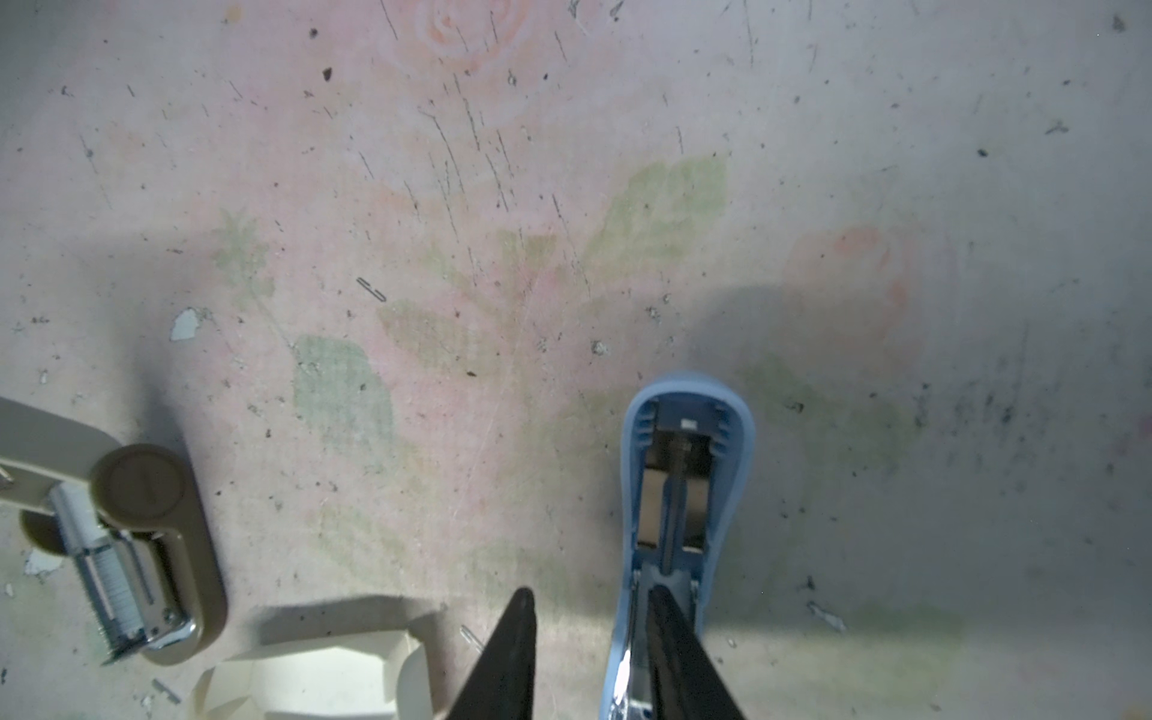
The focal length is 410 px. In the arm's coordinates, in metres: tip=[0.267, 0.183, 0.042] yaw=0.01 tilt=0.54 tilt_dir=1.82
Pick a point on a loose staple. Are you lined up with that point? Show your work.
Loose staple: pixel (370, 288)
Where the gripper would land: (596, 557)
Error right in the picture ≈ -0.075 m
Error up in the picture ≈ 0.081 m
Picture right, in the arm's axes = (cos(yaw), sin(yaw)) = (cos(0.01), sin(0.01)) = (1.000, 0.010)
Picture up, in the arm's axes = (-sin(yaw), cos(yaw)) = (-0.010, 1.000)
Move = error right * picture right + error up * picture up = -0.075 * (1.000, 0.010) + 0.081 * (-0.010, 1.000) = (-0.076, 0.080) m
New position = tip + move = (0.267, 0.183) + (-0.076, 0.080) = (0.191, 0.263) m
Length of the move = sqrt((-0.076)^2 + 0.080^2) = 0.110 m
Lined up (within 0.02 m)? 0.110 >= 0.02, so no
